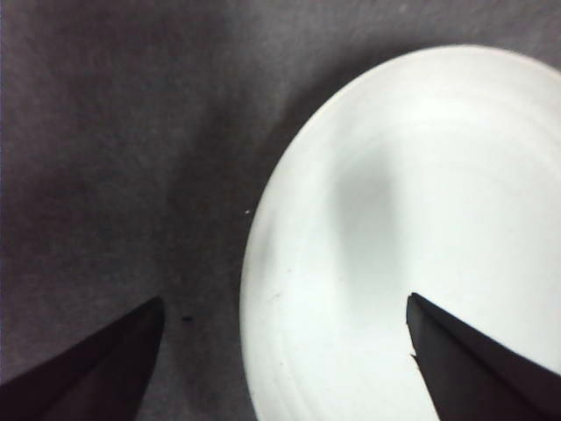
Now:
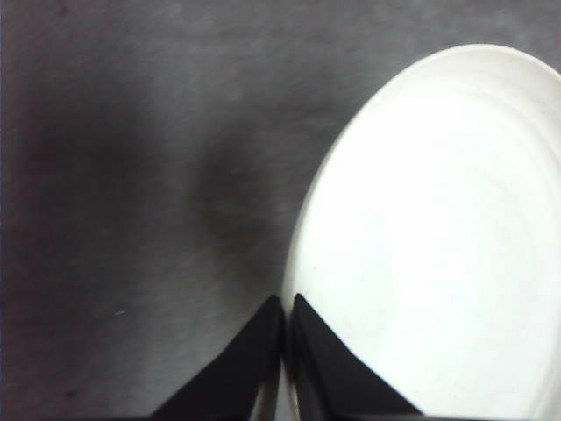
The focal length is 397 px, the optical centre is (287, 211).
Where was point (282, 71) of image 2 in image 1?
out of view
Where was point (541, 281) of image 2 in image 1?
out of view
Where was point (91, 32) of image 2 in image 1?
out of view
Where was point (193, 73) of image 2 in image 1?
out of view
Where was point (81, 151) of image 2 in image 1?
out of view
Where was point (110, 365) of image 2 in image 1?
[238, 286]
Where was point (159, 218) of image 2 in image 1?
[302, 81]
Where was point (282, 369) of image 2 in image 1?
on the gripper
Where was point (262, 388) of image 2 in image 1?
on the gripper
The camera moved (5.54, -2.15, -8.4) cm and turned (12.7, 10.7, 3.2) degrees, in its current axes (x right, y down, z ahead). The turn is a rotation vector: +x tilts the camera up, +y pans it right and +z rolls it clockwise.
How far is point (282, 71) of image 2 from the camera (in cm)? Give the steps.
In image 1: out of view, so can't triangulate
Depth by eye ≈ 33.7 cm
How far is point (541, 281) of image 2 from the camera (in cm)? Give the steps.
In image 1: out of view, so can't triangulate
Depth by eye ≈ 19.9 cm
